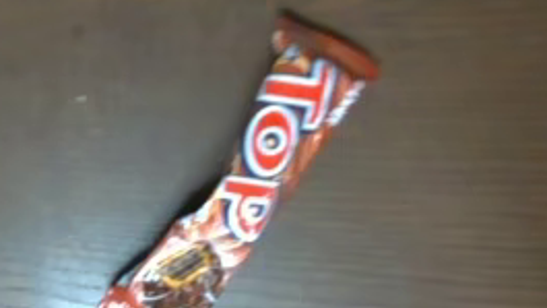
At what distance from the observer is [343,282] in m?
0.348

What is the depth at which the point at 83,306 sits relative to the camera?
34.2 cm

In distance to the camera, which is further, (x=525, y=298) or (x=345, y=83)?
(x=525, y=298)

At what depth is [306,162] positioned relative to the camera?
323mm

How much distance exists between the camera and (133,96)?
33.2 cm

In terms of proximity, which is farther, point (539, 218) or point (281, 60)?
point (539, 218)

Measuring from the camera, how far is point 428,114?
34.2 centimetres

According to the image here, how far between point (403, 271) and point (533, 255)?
0.197ft

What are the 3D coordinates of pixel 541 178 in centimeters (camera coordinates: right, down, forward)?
(12.3, 1.2, 34.8)

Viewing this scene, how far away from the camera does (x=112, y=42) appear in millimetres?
328

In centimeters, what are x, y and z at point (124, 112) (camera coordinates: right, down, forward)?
(-7.5, -2.1, 33.2)

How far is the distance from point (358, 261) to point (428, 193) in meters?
0.047

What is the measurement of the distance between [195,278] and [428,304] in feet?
0.386

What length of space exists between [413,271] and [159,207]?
12.9 centimetres

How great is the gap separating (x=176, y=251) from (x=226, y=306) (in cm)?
4.8

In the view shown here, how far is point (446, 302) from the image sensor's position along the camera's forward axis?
0.352 meters

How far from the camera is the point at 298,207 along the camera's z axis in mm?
343

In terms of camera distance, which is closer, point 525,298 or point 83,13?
point 83,13

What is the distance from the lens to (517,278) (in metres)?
0.353

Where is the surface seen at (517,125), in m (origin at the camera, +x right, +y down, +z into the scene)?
(0.111, -0.013, 0.345)

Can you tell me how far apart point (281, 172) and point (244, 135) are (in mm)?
24
